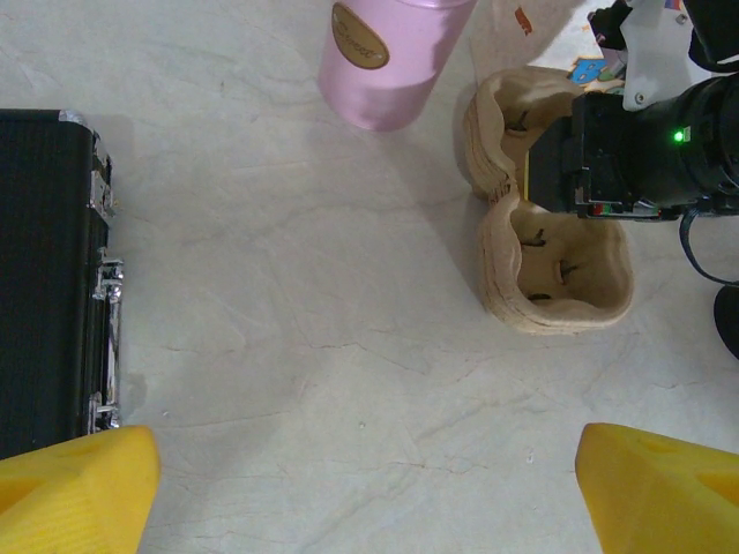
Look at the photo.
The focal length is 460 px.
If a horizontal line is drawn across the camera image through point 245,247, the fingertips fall below it.
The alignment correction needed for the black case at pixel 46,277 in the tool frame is 18 centimeters left and 4 centimeters down.
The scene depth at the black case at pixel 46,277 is 26 centimeters.
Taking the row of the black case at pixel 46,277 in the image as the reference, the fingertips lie below it.
